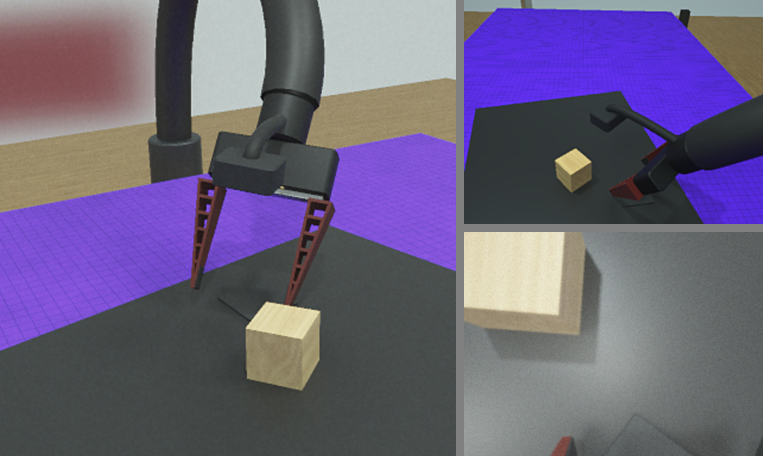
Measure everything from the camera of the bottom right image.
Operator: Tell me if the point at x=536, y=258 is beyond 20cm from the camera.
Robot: No.
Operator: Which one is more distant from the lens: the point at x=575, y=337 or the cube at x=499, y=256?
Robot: The point at x=575, y=337.
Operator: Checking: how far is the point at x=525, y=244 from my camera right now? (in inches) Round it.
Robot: Roughly 4in.
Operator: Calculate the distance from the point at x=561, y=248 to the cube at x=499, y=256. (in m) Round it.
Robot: Roughly 0.02m.
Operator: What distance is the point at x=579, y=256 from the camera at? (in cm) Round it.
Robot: Roughly 13cm.
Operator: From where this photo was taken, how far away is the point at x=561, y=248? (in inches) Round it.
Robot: Roughly 4in.
